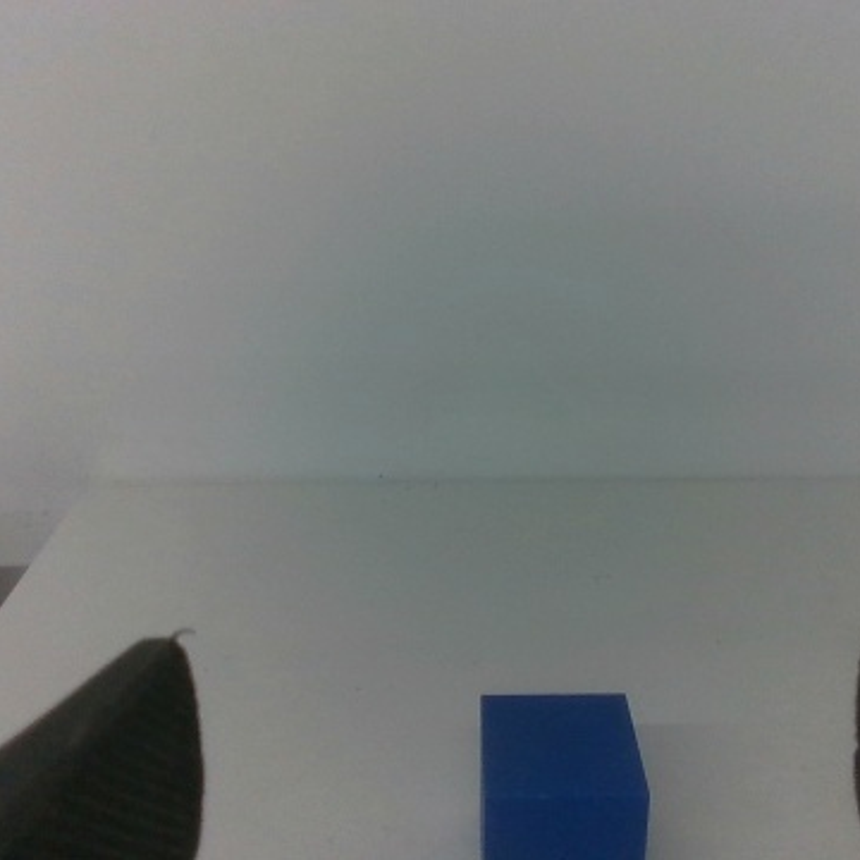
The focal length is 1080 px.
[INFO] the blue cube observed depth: 33.4 cm
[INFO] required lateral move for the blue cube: Right
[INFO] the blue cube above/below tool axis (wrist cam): Down by 15.1 cm
